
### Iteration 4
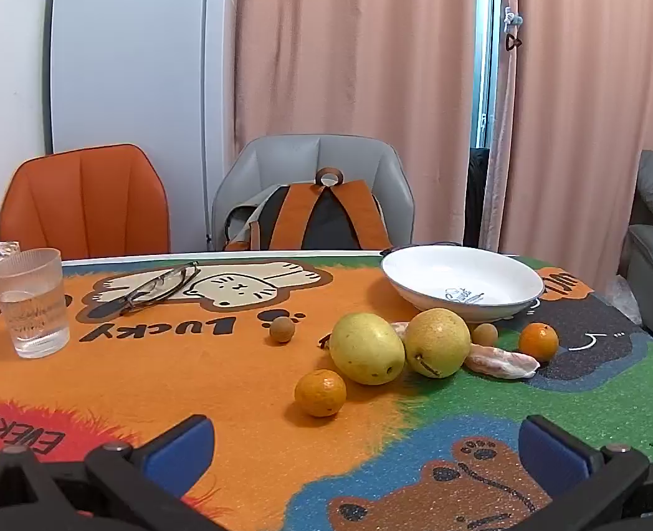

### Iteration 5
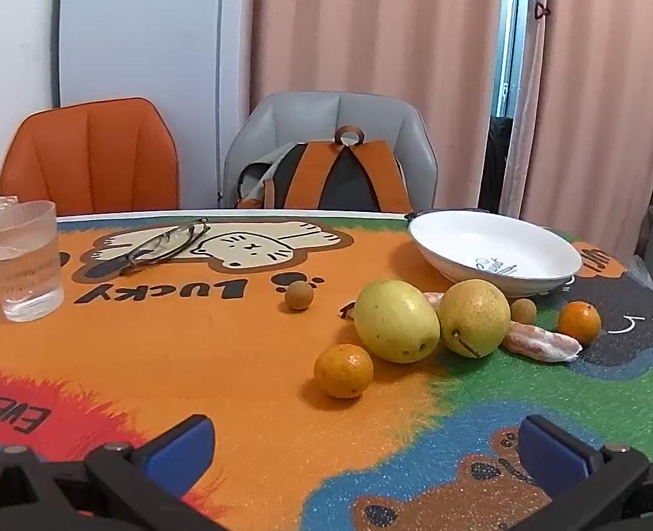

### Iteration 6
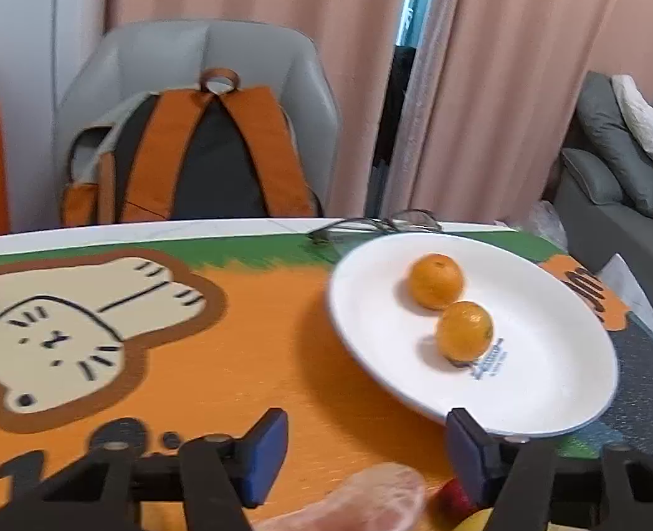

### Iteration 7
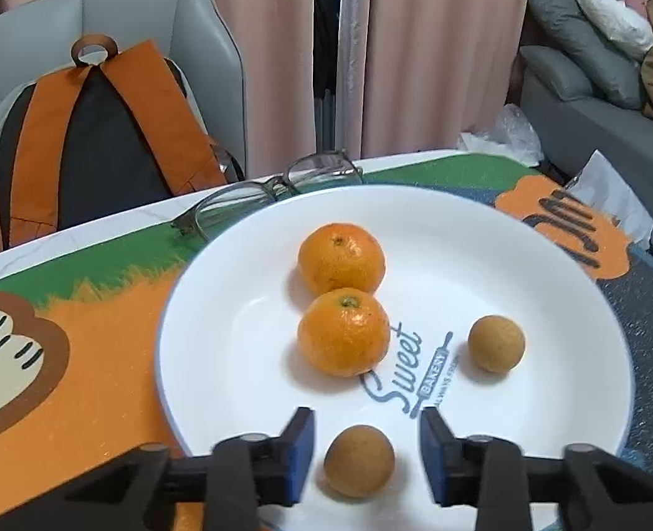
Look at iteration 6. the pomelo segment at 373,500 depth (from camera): 0.192 m
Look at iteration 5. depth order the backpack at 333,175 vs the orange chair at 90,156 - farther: The orange chair
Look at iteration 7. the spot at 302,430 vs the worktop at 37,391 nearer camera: The spot at 302,430
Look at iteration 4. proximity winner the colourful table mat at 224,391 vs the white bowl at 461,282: The colourful table mat
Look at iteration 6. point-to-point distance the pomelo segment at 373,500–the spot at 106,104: 0.700 m
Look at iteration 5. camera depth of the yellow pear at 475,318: 0.325 m
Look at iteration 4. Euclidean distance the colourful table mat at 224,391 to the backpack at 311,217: 0.649 m
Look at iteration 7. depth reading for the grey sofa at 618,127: 1.371 m
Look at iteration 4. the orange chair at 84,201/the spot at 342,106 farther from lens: The spot at 342,106
